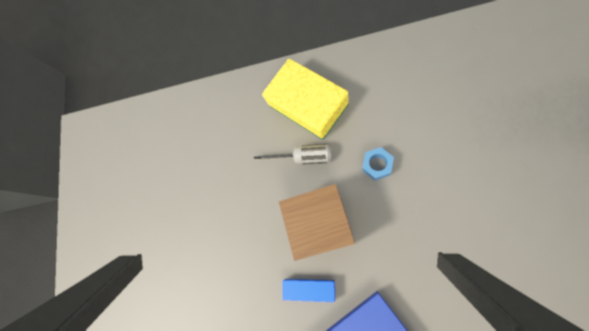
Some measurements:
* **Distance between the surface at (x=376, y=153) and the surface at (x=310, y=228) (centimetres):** 12.1
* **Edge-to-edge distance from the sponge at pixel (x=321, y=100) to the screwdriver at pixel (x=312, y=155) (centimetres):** 1.0
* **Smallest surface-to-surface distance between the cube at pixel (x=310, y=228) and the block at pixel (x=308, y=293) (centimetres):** 2.3
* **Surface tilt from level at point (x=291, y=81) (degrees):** 0
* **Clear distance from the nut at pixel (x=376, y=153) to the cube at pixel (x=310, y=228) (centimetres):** 3.9
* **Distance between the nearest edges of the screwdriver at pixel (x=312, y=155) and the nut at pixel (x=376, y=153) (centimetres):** 3.8
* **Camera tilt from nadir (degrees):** 17
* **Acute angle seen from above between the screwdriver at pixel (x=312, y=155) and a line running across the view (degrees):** 0
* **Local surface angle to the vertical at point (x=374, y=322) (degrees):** 90
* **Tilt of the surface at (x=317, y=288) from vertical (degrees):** 90
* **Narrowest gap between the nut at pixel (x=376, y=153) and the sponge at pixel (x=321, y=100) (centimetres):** 5.4
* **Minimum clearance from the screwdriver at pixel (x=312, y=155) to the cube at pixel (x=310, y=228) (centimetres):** 3.7
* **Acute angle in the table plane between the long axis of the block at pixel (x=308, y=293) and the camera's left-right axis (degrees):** 0
